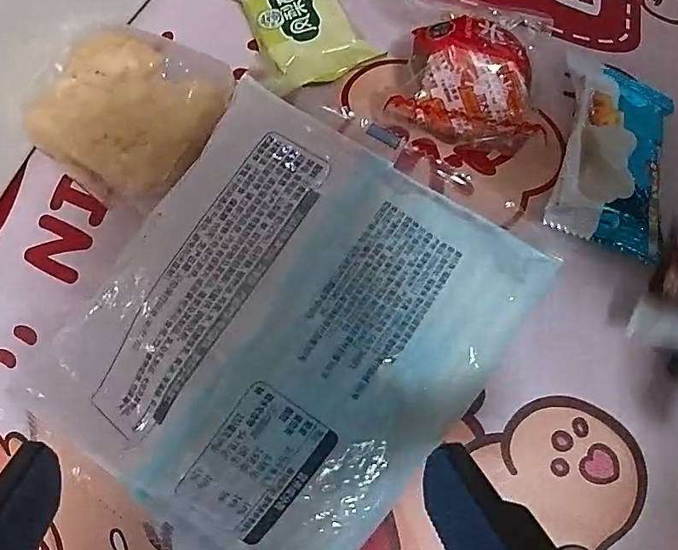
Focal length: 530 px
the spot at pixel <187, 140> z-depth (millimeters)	177
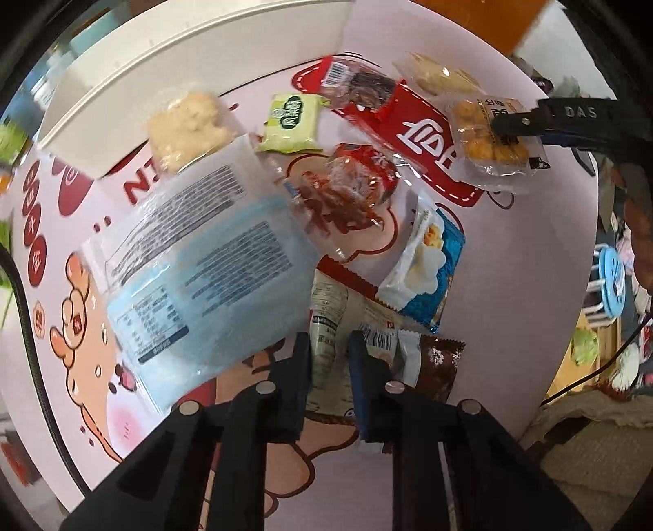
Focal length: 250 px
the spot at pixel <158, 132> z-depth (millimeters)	135
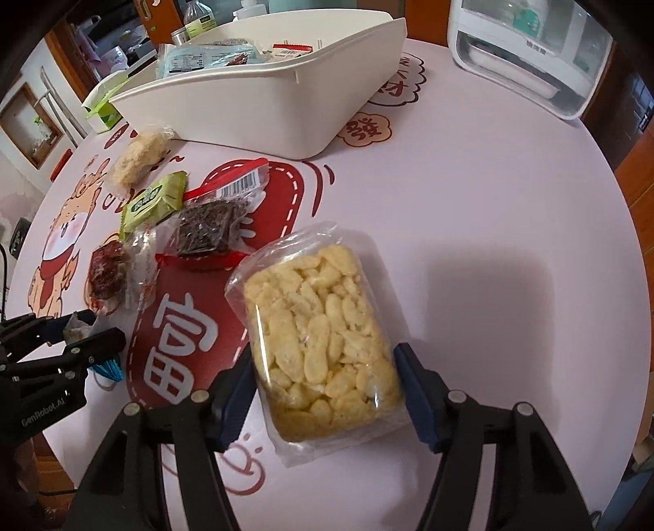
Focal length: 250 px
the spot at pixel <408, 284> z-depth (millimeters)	139
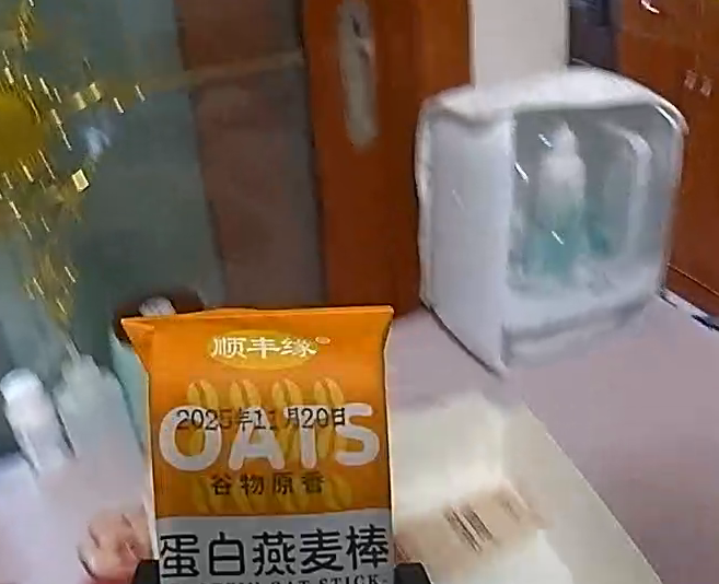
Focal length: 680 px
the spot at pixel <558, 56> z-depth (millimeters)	793
